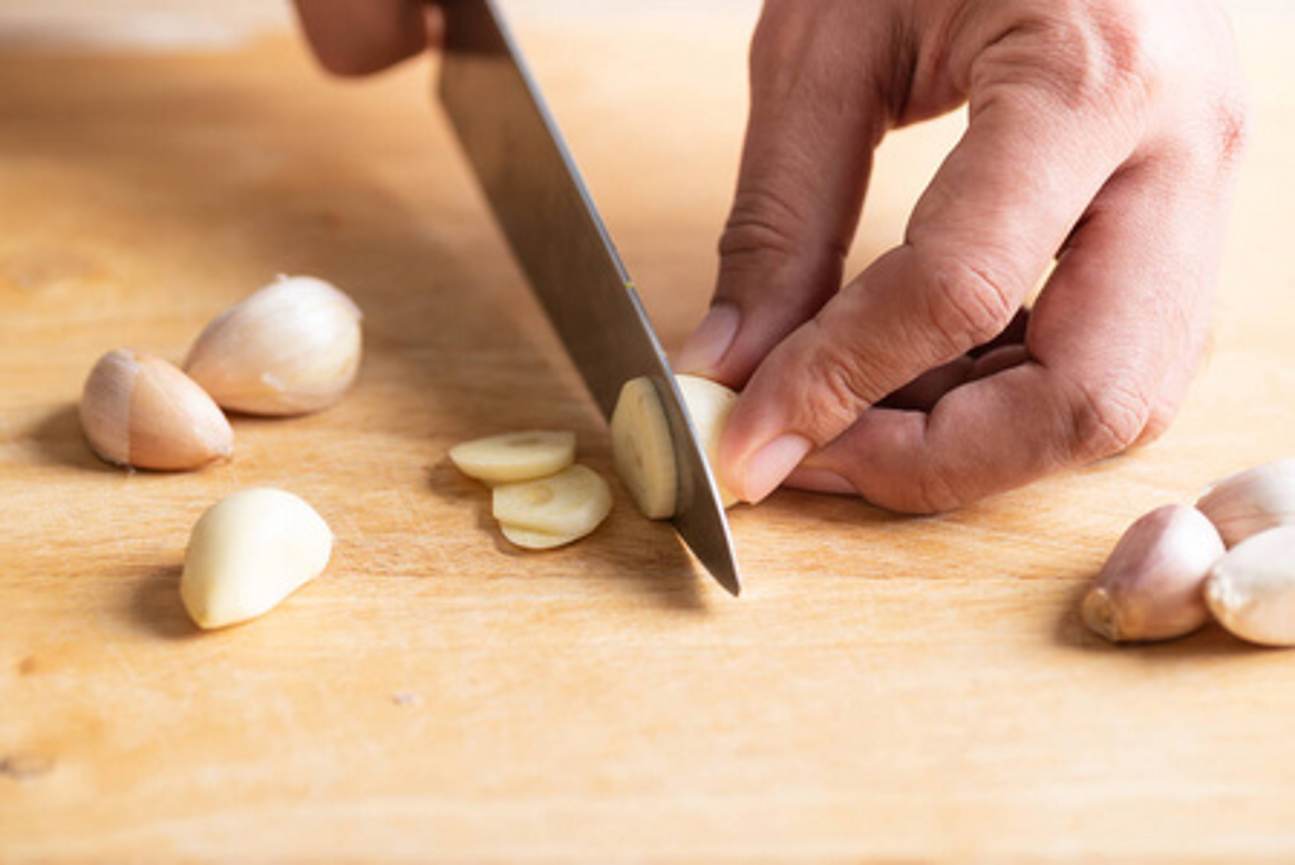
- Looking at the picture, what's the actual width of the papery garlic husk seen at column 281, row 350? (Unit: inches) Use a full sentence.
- The papery garlic husk seen at column 281, row 350 is roughly 0.9 in across.
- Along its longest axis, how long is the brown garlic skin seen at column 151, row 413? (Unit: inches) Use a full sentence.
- The maximum extent of the brown garlic skin seen at column 151, row 413 is roughly 1.0 in.
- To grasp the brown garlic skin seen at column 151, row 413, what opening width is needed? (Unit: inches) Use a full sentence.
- The physical width of the brown garlic skin seen at column 151, row 413 comes out to 0.7 in.
